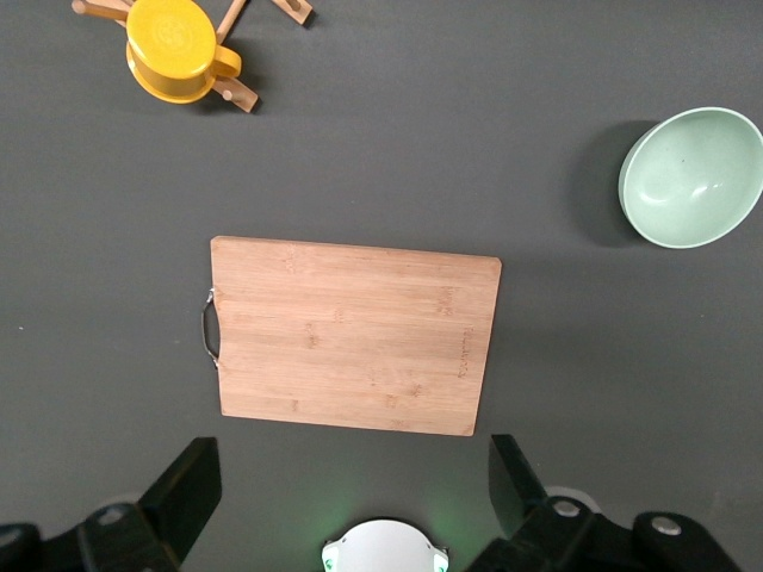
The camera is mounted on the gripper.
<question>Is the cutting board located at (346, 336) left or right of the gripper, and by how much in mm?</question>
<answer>Should be 37 millimetres to the left.</answer>
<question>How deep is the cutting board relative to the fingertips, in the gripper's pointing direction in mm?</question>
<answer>About 392 millimetres.</answer>
